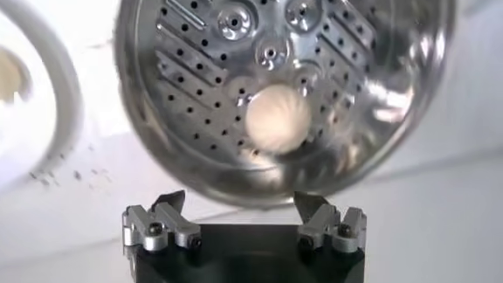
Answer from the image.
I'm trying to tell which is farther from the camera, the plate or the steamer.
The plate.
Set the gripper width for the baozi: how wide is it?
2.9 in.
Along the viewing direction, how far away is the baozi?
12.2 in.
